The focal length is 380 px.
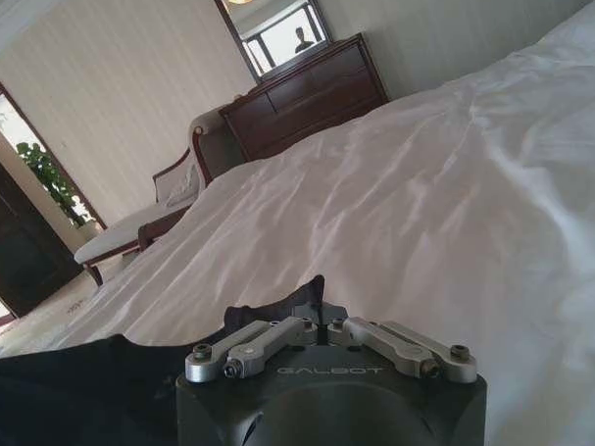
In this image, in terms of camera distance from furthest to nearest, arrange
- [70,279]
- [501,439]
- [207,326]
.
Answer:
[70,279] → [207,326] → [501,439]

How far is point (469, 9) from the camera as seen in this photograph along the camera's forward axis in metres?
2.666

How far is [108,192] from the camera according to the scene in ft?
13.018

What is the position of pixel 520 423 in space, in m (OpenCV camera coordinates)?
(0.132, 0.119, 0.225)

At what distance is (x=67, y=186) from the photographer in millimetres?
4823

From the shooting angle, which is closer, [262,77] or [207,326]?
[207,326]

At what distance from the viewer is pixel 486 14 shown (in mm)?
2656

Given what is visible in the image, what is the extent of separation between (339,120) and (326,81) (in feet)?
0.894

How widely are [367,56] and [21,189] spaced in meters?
4.067

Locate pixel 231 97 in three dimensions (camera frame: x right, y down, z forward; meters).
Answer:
(-0.560, -1.070, 3.280)

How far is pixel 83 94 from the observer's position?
3541 mm

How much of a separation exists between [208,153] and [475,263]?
2676 millimetres

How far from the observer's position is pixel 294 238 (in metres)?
0.606

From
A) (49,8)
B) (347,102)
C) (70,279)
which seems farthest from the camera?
(70,279)

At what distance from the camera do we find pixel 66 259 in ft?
14.839

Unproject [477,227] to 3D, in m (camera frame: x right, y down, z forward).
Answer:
(0.186, 0.005, 0.395)

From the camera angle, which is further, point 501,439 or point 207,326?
point 207,326

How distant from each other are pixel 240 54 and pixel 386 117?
2396mm

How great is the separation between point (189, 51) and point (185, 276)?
303.0cm

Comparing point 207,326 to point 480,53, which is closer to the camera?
point 207,326

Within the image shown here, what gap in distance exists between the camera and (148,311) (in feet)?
1.971

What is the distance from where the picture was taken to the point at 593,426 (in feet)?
0.673

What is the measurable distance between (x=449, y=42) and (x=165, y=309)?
9.637 ft
